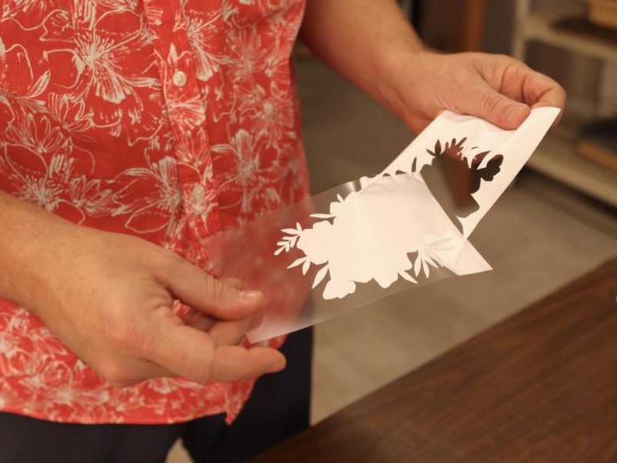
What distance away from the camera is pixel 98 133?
0.67 metres

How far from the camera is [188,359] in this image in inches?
20.1

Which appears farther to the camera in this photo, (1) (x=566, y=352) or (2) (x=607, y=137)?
(2) (x=607, y=137)

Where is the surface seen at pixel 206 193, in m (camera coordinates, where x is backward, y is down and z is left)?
(-0.74, -0.04, 0.12)

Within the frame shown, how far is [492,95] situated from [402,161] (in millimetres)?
124

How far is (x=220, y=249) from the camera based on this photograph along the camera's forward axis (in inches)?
28.9

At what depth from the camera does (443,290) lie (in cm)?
215

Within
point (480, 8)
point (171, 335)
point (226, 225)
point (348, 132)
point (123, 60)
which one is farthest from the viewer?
point (348, 132)

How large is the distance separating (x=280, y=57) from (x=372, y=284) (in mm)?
308

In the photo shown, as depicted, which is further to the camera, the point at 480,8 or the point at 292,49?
the point at 480,8

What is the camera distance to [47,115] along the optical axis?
0.65 m

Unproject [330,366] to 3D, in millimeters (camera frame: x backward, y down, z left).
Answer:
(-1922, 393, -64)

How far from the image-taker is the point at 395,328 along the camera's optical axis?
2.02 meters

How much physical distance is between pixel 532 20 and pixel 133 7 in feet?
6.52

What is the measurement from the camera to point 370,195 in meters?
0.75

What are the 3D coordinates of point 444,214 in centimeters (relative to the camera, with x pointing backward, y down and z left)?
(-73, -2, -15)

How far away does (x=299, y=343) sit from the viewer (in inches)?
37.1

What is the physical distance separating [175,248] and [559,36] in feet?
6.20

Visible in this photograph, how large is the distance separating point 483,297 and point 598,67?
111cm

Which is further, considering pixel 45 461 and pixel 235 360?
pixel 45 461

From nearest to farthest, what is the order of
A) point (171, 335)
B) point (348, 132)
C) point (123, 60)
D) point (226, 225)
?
1. point (171, 335)
2. point (123, 60)
3. point (226, 225)
4. point (348, 132)

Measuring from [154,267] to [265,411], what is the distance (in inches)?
18.1

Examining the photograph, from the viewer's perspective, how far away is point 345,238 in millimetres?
706
